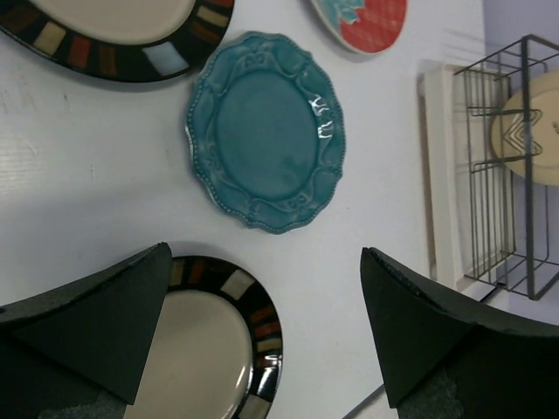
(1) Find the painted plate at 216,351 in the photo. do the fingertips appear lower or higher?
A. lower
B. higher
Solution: B
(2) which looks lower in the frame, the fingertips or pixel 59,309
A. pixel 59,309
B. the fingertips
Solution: A
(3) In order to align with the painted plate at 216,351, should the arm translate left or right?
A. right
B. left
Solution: B
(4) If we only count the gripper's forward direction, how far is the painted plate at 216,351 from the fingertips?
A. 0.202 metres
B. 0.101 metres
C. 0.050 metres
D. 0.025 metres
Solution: D
